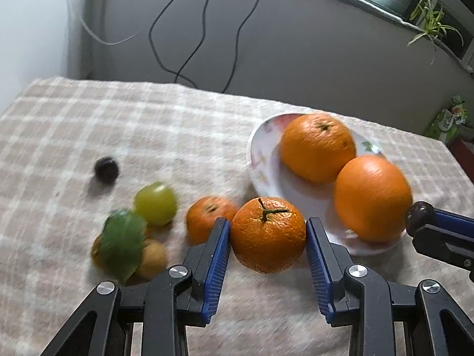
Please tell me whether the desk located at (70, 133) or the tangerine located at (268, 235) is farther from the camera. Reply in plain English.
From the camera's viewpoint, the farther of the desk located at (70, 133) and the tangerine located at (268, 235) is the desk.

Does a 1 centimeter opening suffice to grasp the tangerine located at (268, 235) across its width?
No

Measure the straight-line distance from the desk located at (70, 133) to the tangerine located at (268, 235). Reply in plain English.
In the real scene, the desk located at (70, 133) and the tangerine located at (268, 235) are separated by 23.6 centimeters, point to point.

